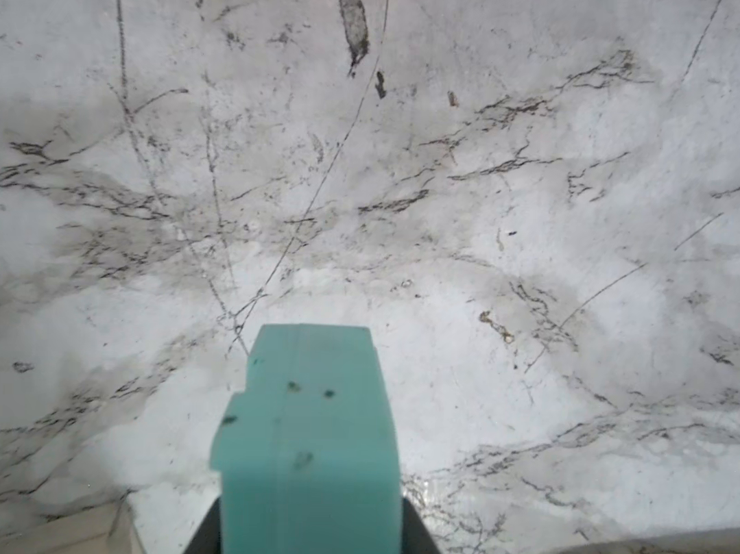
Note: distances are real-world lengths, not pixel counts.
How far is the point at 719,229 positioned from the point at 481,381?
118 mm

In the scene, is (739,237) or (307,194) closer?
(307,194)

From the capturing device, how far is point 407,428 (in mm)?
216

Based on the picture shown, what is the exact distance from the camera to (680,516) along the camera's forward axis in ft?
0.79

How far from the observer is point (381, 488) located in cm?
7.2

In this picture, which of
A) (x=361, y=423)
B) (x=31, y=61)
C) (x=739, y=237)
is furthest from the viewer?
(x=739, y=237)

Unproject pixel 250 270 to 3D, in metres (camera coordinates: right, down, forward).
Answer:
(-0.053, -0.003, 0.195)

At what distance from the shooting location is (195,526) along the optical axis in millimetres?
213

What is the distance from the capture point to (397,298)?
0.673 feet

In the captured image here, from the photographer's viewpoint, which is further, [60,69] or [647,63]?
[647,63]

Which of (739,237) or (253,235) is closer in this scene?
(253,235)

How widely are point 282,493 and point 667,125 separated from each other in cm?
21.4

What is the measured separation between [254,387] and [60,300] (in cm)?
15.5

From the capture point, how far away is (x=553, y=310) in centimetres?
21.5

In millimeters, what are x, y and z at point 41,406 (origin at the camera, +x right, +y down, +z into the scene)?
(-150, 55, 195)

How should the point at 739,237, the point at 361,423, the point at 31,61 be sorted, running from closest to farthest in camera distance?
the point at 361,423 < the point at 31,61 < the point at 739,237

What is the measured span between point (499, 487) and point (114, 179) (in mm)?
217

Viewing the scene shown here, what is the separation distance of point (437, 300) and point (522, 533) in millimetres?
115

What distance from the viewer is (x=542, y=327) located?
0.707ft

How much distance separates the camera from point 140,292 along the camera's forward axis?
0.19 meters

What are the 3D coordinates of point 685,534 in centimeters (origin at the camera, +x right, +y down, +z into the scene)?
(14.8, 11.4, 24.1)

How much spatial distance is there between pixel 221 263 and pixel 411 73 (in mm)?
109

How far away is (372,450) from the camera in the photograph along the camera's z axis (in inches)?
2.88
